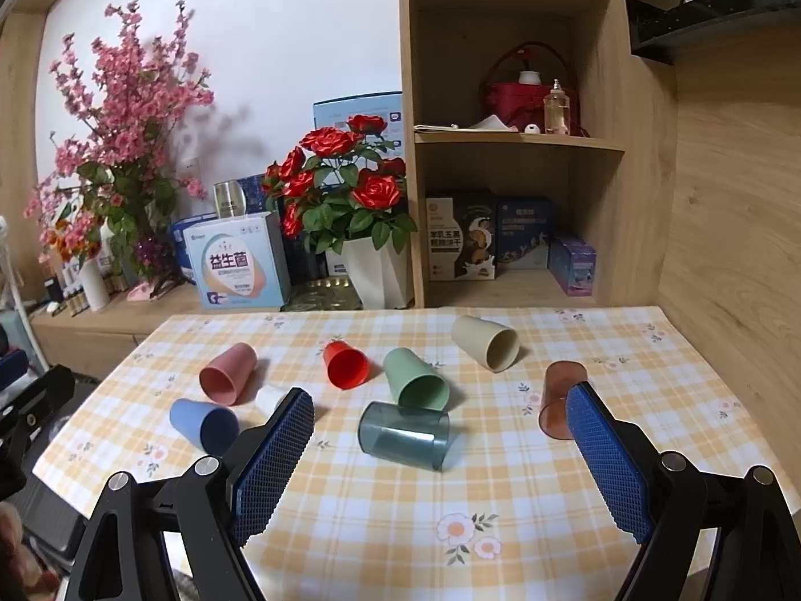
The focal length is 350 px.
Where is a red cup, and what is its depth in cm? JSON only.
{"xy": [345, 365], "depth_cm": 51.1}
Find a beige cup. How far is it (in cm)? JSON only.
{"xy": [488, 342], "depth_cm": 50.0}
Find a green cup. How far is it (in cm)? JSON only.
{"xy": [412, 373], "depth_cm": 42.6}
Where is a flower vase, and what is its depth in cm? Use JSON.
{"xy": [380, 275], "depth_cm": 70.4}
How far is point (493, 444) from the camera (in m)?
0.399
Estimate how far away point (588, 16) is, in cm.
55.4
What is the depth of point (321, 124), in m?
0.809
